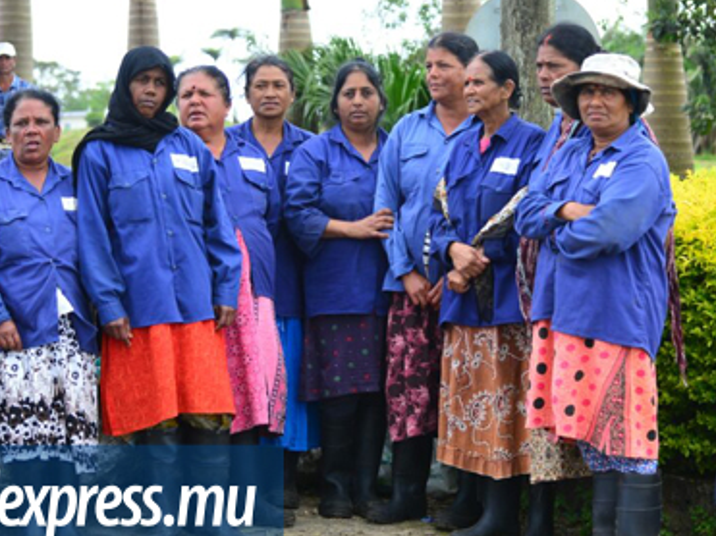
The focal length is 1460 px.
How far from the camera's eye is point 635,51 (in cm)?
2826

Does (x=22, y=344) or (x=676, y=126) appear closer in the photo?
(x=22, y=344)

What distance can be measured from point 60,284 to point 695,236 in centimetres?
265

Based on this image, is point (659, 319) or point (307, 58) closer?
point (659, 319)

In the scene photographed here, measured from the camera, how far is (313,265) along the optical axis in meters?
6.84

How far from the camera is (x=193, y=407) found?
614 centimetres

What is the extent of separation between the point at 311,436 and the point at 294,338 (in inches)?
19.2

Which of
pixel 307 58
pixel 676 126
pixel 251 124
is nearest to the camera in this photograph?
pixel 251 124

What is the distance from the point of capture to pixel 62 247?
19.8 ft

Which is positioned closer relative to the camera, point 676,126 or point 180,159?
point 180,159

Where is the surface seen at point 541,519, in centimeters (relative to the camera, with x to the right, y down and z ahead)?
(77, 107, 615)

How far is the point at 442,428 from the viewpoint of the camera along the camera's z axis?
641 cm

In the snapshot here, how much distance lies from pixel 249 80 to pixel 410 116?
2.60 feet

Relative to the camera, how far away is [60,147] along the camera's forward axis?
31.1 metres

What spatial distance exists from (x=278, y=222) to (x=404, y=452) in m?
1.22

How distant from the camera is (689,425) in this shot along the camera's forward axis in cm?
617

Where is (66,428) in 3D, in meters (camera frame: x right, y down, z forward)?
(-1.19, 0.66, 6.02)

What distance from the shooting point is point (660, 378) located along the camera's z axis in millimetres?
6168

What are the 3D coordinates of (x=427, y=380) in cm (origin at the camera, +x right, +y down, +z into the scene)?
(31, 51, 659)

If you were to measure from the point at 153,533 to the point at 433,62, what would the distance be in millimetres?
2419

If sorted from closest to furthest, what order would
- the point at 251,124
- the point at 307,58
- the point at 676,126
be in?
1. the point at 251,124
2. the point at 676,126
3. the point at 307,58

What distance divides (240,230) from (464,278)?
111 cm

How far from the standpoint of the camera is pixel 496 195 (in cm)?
621
